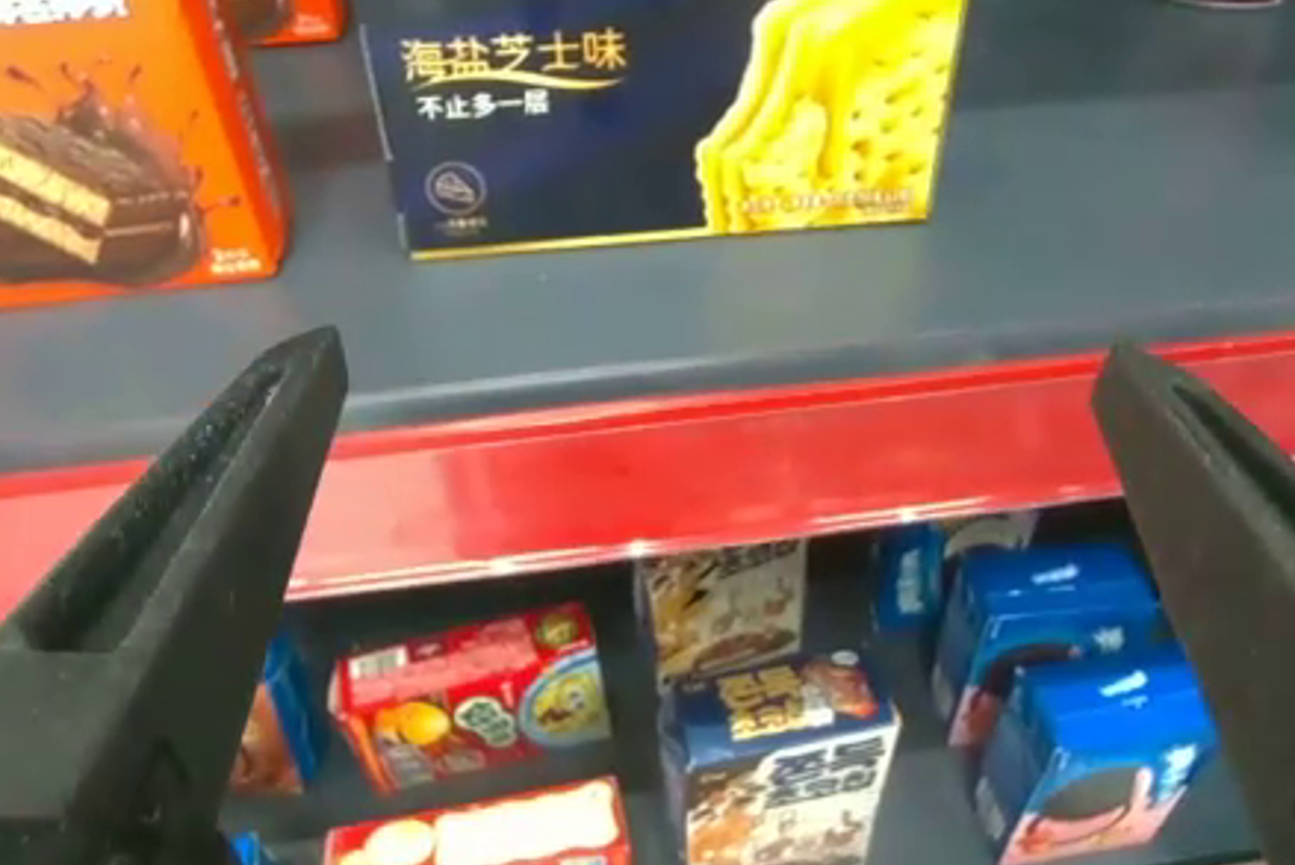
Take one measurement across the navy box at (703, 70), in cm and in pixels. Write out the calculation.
Real size ≈ 16.0 cm
Edges: (367, 70), (954, 70)
Size in the image = 954 - 367 = 587 px
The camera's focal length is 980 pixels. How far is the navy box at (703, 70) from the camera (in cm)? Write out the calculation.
Depth = focal length * real size / size in the image = 980 * 16.0 / 587 = 26.7 cm
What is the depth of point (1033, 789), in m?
0.495
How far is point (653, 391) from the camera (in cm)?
25.7
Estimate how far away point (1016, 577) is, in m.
0.543
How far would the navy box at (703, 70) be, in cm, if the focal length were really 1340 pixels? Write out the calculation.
Depth = focal length * real size / size in the image = 1340 * 16.0 / 587 = 36.5 cm
